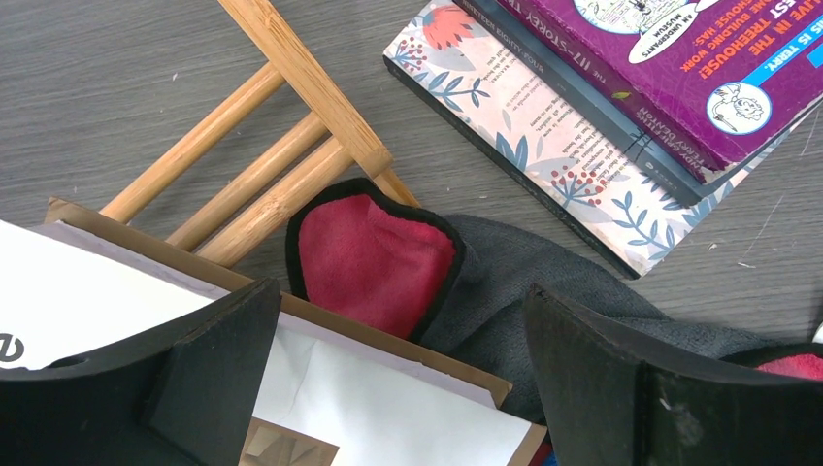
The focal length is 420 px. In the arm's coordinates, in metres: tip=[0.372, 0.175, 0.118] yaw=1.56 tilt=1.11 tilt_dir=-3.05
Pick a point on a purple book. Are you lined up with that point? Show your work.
Purple book: at (707, 65)
Spot straight below the gripper: (426, 302)
Gap right in the picture ≈ 0.128 m
Gap up in the picture ≈ 0.095 m
Picture right, in the arm's axes = (cos(yaw), sin(yaw)) = (cos(1.56), sin(1.56)) = (0.011, 1.000)
Picture up, in the arm's axes = (-sin(yaw), cos(yaw)) = (-1.000, 0.011)
Move = gap right · picture right + gap up · picture up = 0.128 · (0.011, 1.000) + 0.095 · (-1.000, 0.011) = (-0.094, 0.129) m
Goal = tip + move = (0.372, 0.175) + (-0.094, 0.129) = (0.278, 0.304) m
Length of the move = √((-0.094)² + 0.129²) = 0.160 m
Lined up (within 0.02 m)? 0.160 ≥ 0.02, so no
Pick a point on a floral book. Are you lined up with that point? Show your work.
Floral book: at (446, 58)
Spot straight below the gripper: (426, 302)
Gap right in the picture ≈ 0.013 m
Gap up in the picture ≈ 0.143 m
Picture right, in the arm's axes = (cos(yaw), sin(yaw)) = (cos(1.56), sin(1.56)) = (0.011, 1.000)
Picture up, in the arm's axes = (-sin(yaw), cos(yaw)) = (-1.000, 0.011)
Move = gap right · picture right + gap up · picture up = 0.013 · (0.011, 1.000) + 0.143 · (-1.000, 0.011) = (-0.143, 0.015) m
Goal = tip + move = (0.372, 0.175) + (-0.143, 0.015) = (0.229, 0.190) m
Length of the move = √((-0.143)² + 0.015²) = 0.144 m
Lined up (within 0.02 m)? 0.144 ≥ 0.02, so no
